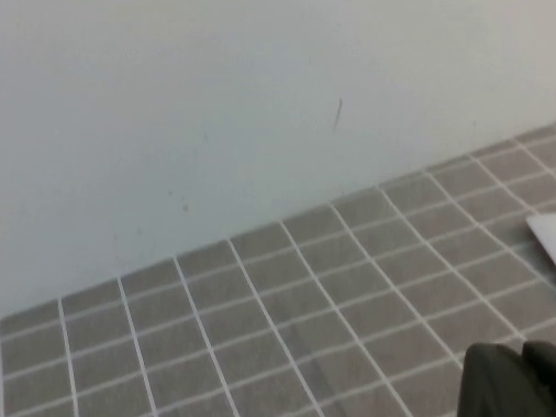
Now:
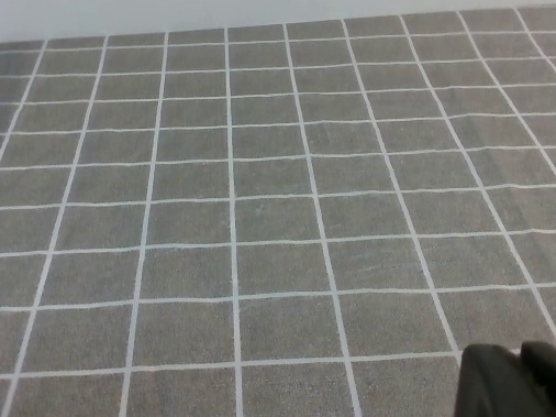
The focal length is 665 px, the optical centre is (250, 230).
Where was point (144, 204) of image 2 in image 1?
out of view
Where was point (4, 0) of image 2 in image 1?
out of view
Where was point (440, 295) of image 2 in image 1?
out of view
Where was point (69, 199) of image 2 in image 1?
out of view
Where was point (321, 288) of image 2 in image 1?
out of view
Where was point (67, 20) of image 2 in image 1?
out of view
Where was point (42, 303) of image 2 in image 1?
out of view
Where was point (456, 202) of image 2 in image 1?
out of view
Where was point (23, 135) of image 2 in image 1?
out of view
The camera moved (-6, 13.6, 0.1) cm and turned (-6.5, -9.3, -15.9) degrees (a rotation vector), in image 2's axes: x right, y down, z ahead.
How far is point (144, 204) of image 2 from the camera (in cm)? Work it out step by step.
In image 1: out of view, so can't triangulate
Depth by eye ≈ 38.7 cm
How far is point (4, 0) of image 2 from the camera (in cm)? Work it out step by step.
In image 1: out of view, so can't triangulate
Depth by eye ≈ 53.4 cm
